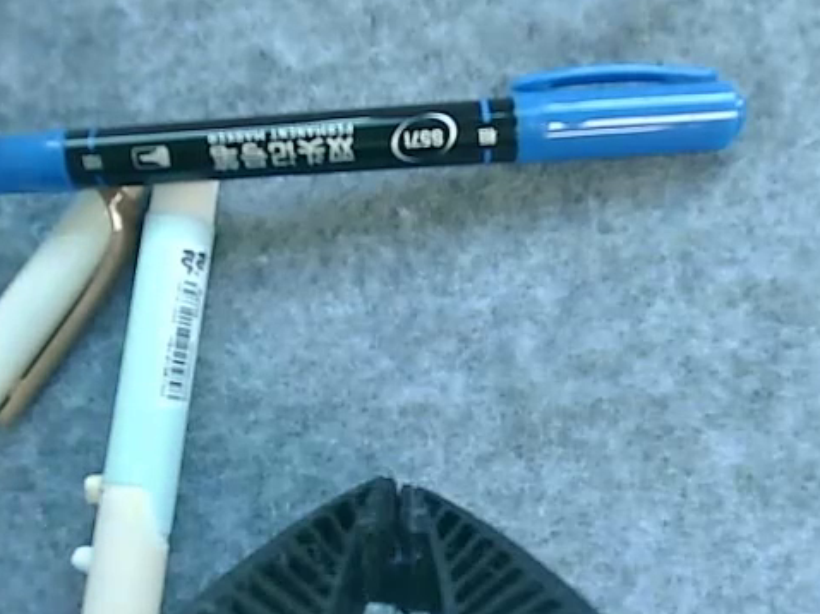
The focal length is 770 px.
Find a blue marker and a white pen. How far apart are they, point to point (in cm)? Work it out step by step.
Blue marker: at (615, 110), depth ≈ 13.2 cm
White pen: at (134, 491), depth ≈ 13.3 cm
Difference in the image plane ≈ 10.5 cm
Depth difference = 13.3 - 13.2 = 0.1 cm
Distance = √(difference in the image plane² + depth difference²) = √(10.5² + 0.1²) = 10.5 cm
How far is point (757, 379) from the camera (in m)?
0.14
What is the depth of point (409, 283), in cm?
14.4
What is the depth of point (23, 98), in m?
0.15
